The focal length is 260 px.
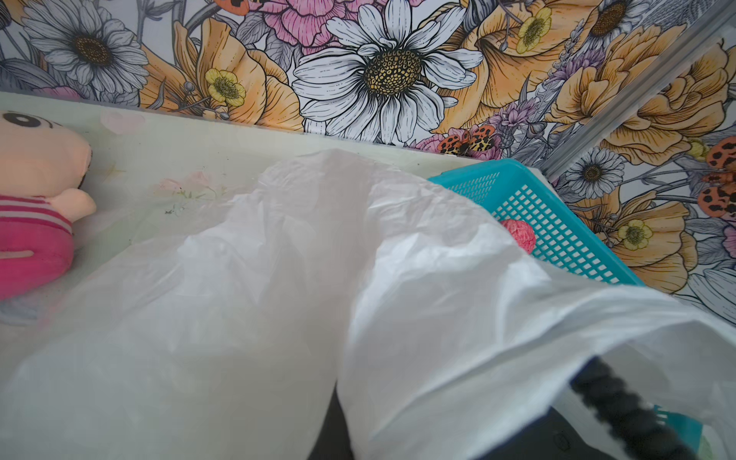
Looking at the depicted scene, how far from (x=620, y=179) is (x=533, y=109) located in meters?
0.28

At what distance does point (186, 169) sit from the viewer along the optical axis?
0.37m

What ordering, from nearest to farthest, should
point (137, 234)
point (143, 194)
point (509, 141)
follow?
1. point (137, 234)
2. point (143, 194)
3. point (509, 141)

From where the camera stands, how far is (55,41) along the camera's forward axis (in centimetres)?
34.6

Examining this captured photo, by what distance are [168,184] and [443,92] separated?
1.638 feet

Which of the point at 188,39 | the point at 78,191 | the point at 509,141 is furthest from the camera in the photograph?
the point at 509,141

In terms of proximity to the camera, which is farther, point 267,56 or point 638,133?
point 638,133

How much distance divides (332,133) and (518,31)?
374mm

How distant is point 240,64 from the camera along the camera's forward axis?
41.1 cm

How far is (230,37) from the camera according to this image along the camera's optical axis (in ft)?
1.25

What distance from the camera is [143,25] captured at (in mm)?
351

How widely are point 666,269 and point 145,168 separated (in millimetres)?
994

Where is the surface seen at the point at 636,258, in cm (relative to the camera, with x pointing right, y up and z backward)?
(64.5, -7.9, -60.1)

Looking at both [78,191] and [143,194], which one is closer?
[78,191]

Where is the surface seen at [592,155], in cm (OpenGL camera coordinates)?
(60.9, 16.5, -67.6)

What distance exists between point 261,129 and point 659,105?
2.766 ft

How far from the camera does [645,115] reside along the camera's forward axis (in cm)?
58.2

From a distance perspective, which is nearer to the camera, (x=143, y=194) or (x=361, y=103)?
(x=143, y=194)

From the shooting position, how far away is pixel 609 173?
644 mm

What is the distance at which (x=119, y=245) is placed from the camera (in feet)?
0.94

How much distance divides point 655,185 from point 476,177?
1.611 feet

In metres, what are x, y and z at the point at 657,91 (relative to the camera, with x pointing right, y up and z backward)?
(0.645, 0.265, -0.558)

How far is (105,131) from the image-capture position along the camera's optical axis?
364 mm
